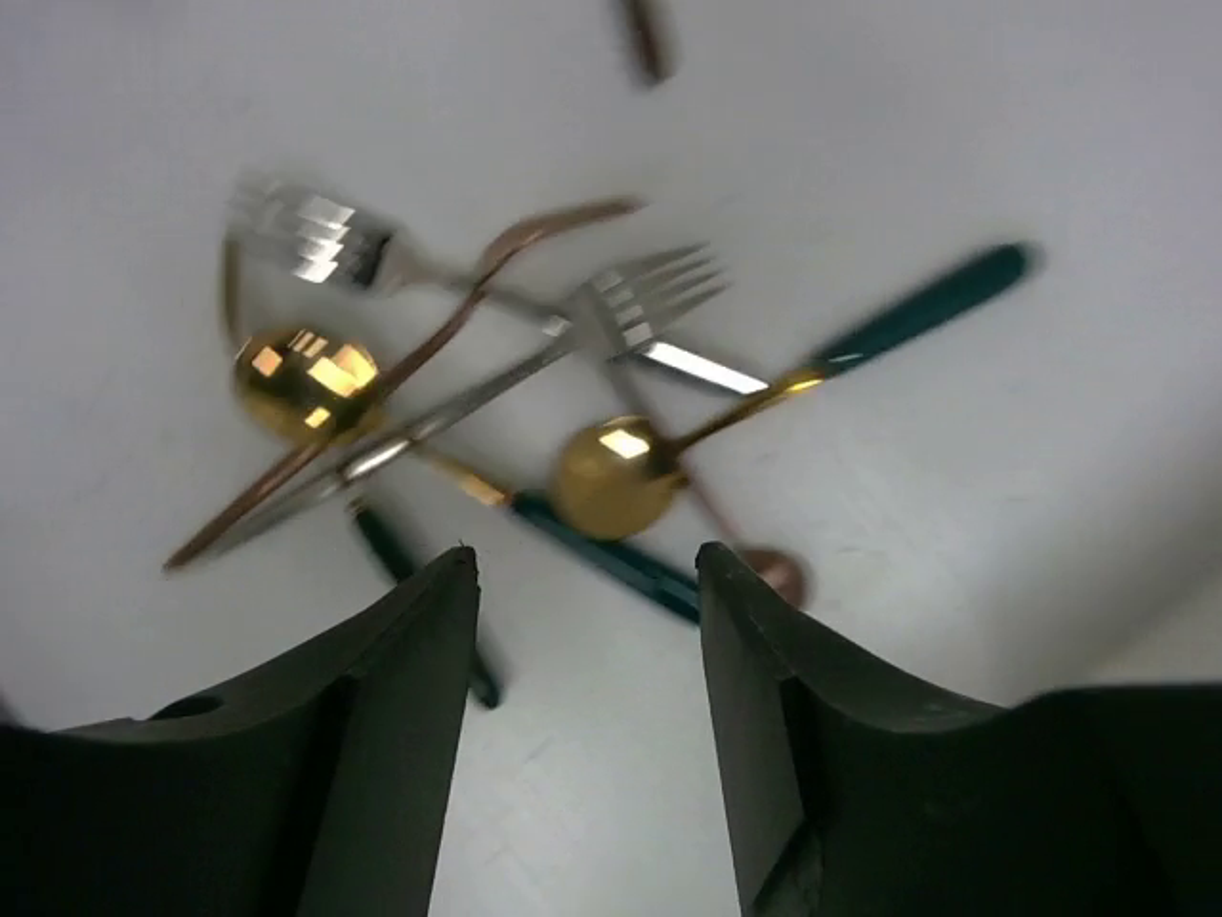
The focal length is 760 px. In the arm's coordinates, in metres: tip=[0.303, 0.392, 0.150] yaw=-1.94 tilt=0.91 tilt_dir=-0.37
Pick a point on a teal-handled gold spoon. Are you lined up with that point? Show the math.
Teal-handled gold spoon: at (615, 478)
Going straight down, the gripper lands at: (600, 532)
Gap right in the image: about 0.005 m
Gap up in the image: about 0.018 m
Image right, in the arm's axes = (cos(yaw), sin(yaw)) = (cos(-1.94), sin(-1.94)) = (-0.361, -0.933)
Image up, in the arm's axes = (-sin(yaw), cos(yaw)) = (0.933, -0.361)
Move = gap right * image right + gap up * image up = 0.005 * (-0.361, -0.933) + 0.018 * (0.933, -0.361) = (0.015, -0.011) m
New position = tip + move = (0.303, 0.392) + (0.015, -0.011) = (0.318, 0.381) m
Length of the move = sqrt(0.015^2 + (-0.011)^2) = 0.019 m
Lined up (within 0.02 m)? 0.019 < 0.02, so yes
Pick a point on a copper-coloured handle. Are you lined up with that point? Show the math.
Copper-coloured handle: at (487, 268)
Going straight down, the gripper lands at: (600, 532)
Gap right in the image: about -0.039 m
Gap up in the image: about 0.093 m
Image right, in the arm's axes = (cos(yaw), sin(yaw)) = (cos(-1.94), sin(-1.94)) = (-0.361, -0.933)
Image up, in the arm's axes = (-sin(yaw), cos(yaw)) = (0.933, -0.361)
Move = gap right * image right + gap up * image up = -0.039 * (-0.361, -0.933) + 0.093 * (0.933, -0.361) = (0.101, 0.003) m
New position = tip + move = (0.303, 0.392) + (0.101, 0.003) = (0.404, 0.395) m
Length of the move = sqrt(0.101^2 + 0.003^2) = 0.101 m
Lined up (within 0.02 m)? 0.101 >= 0.02, so no
